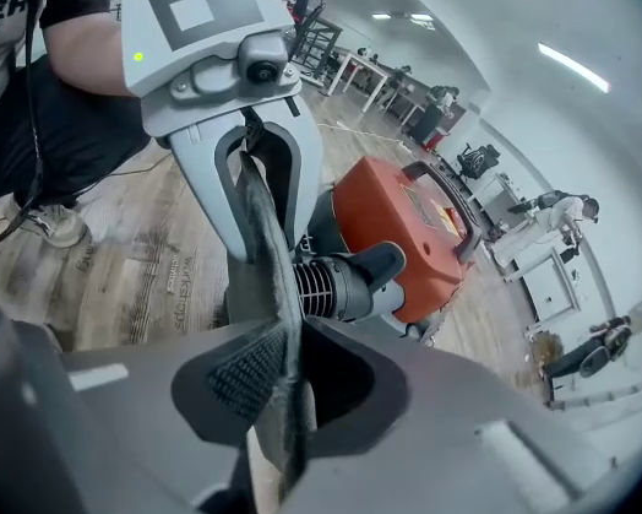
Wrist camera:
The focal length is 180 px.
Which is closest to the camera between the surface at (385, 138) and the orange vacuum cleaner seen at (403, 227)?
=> The orange vacuum cleaner seen at (403, 227), by the look of it.
